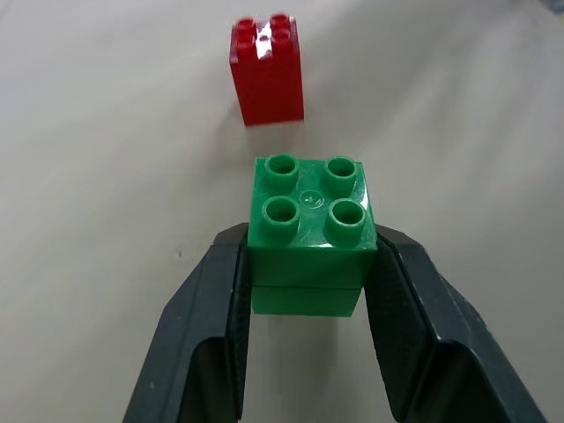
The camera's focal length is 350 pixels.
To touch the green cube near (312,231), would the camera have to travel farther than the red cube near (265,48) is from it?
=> no
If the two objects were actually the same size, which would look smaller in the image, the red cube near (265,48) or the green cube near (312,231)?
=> the red cube
